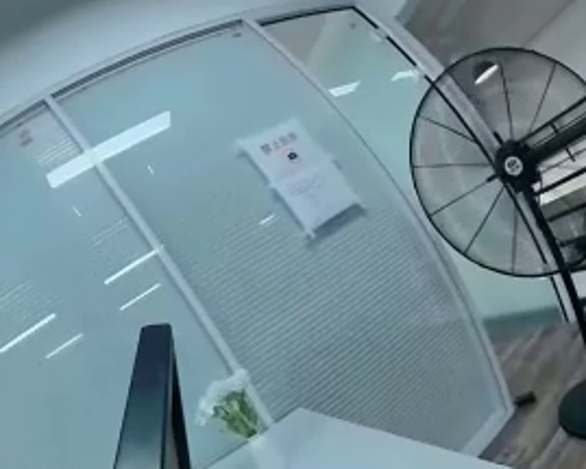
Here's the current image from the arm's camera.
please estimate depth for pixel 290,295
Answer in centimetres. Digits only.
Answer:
128.1
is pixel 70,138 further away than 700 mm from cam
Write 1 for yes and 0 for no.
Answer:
1
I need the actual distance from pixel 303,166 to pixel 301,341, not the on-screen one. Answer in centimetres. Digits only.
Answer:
72.5
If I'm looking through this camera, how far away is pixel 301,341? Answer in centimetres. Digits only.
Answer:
123.0
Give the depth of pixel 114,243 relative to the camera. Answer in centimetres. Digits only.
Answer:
109.0
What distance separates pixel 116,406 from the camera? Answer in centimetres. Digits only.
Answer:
87.0
